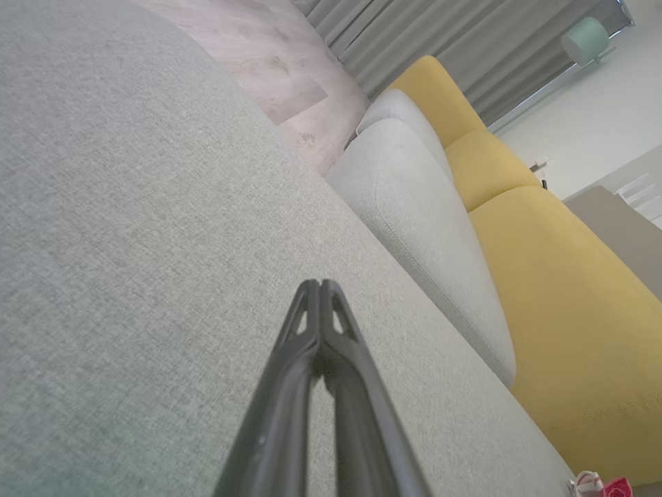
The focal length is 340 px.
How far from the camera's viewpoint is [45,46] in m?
0.18

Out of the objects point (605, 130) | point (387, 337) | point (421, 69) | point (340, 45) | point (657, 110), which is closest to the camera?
point (387, 337)

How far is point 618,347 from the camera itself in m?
0.72

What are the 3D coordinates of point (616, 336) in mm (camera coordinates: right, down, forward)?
(631, 194, 739)

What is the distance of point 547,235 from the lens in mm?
1145

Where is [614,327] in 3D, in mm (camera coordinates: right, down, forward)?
(640, 178, 757)

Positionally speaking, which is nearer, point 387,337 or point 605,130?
point 387,337

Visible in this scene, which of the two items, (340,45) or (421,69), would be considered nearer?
(421,69)

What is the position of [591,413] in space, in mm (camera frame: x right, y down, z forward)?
(531, 336, 673)

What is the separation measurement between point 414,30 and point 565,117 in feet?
4.96

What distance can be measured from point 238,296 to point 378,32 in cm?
354.6

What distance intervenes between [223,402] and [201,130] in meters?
0.19

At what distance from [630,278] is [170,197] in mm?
1114

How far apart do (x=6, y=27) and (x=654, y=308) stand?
1123mm

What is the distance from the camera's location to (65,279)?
12.2cm

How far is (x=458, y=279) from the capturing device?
690mm

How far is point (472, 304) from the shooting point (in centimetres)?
69.3

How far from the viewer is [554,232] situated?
1.14 m

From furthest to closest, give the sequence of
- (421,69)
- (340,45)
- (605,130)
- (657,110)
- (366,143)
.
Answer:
1. (340,45)
2. (421,69)
3. (605,130)
4. (657,110)
5. (366,143)

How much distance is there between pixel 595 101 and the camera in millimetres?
2254

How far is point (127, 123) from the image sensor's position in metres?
0.19

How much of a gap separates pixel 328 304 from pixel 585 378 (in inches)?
34.21

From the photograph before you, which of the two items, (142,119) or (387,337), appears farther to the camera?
(387,337)
